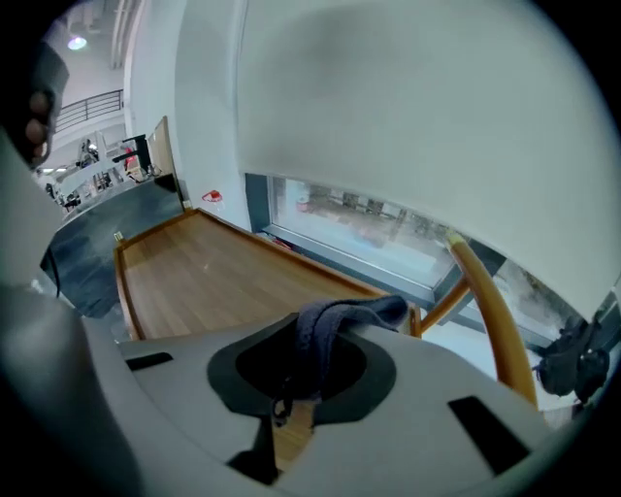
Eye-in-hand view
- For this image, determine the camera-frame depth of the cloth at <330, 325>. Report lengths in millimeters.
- 81 mm.
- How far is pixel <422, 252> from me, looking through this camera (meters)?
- 0.581 m.
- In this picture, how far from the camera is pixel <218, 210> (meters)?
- 0.538 m.
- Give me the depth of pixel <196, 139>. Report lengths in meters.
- 0.353 m.
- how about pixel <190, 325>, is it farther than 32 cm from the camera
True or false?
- False.
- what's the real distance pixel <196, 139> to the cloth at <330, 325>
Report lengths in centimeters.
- 61.9 cm.
